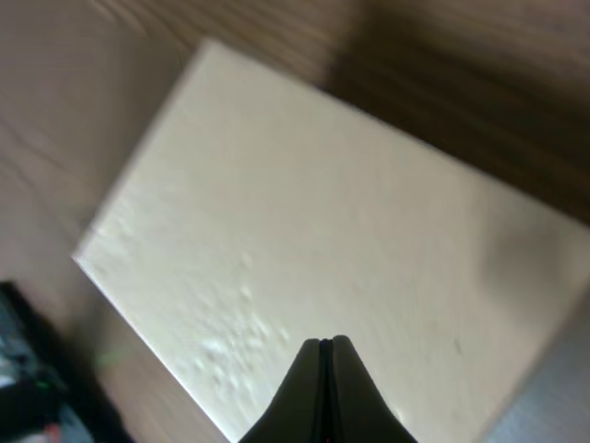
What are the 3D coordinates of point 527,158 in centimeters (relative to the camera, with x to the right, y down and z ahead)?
(12.7, -3.4, 20.7)

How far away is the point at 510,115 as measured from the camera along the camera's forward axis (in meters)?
0.21

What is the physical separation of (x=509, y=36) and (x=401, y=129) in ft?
0.25

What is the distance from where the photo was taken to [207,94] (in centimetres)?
20.1

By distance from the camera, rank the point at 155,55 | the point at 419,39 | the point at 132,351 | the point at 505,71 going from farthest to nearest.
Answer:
the point at 132,351 → the point at 155,55 → the point at 419,39 → the point at 505,71

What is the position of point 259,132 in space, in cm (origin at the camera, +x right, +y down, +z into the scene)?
(-1.5, -4.0, 18.3)

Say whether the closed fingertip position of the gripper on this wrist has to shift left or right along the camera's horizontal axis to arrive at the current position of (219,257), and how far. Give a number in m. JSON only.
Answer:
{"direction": "left", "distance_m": 0.042}

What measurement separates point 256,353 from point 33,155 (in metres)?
0.49

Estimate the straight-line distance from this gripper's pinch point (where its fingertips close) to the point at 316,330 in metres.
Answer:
0.07

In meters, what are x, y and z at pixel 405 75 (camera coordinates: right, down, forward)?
(0.069, -0.091, 0.245)

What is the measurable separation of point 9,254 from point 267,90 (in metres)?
0.56

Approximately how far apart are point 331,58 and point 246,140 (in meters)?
0.12

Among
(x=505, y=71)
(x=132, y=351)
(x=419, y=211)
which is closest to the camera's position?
(x=419, y=211)

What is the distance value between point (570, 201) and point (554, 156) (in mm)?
25

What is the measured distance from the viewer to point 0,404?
1.431 ft

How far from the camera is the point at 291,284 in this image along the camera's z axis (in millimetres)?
172

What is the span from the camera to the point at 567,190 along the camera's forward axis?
19.6cm

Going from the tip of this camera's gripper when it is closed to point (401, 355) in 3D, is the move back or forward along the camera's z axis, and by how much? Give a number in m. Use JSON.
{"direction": "forward", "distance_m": 0.051}

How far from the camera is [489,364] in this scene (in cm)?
12.9

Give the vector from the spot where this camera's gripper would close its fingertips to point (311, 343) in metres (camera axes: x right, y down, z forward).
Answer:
(-0.004, -0.007, -0.006)

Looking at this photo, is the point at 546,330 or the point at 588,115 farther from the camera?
the point at 588,115

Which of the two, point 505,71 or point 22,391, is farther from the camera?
point 22,391

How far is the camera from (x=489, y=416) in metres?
0.13

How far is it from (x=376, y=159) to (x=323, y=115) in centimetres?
3.1

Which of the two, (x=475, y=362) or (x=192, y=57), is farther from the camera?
(x=192, y=57)

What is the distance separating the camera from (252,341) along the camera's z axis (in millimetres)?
179

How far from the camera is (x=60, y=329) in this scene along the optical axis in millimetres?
505
